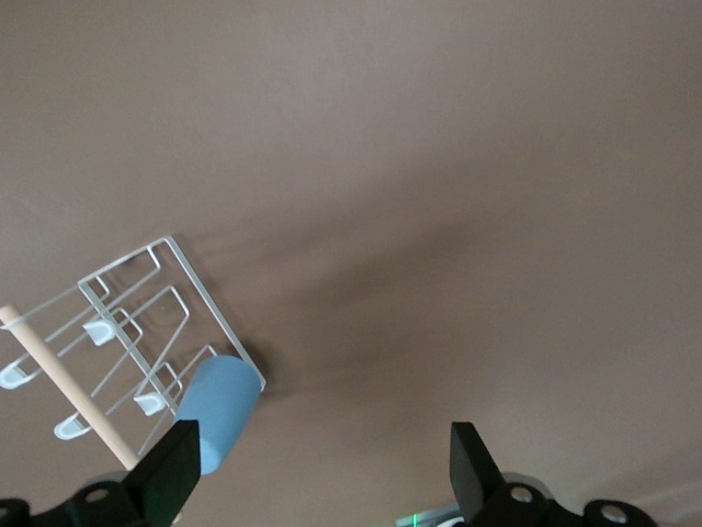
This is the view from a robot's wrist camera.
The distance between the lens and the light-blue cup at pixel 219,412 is 41.4cm.
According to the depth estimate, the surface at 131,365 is 54.8cm from the camera.
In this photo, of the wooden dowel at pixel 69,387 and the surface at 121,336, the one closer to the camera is the wooden dowel at pixel 69,387.
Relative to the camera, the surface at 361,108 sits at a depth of 43.6cm.
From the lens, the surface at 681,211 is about 46.2cm away.
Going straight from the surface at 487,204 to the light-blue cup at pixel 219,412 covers 35.2cm.
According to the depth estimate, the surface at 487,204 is 46.6cm from the camera.
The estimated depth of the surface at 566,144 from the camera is 44.3cm.
